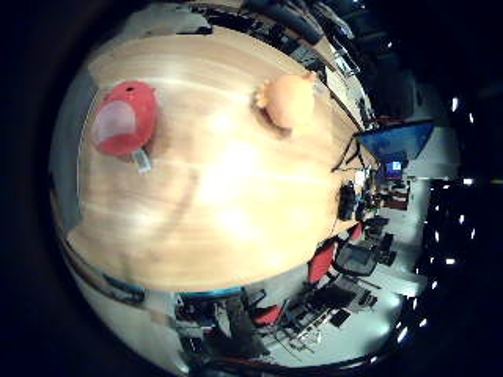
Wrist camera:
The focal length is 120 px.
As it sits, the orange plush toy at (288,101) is 9.7 centimetres tall.
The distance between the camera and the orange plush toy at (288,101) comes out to 19.9 centimetres.
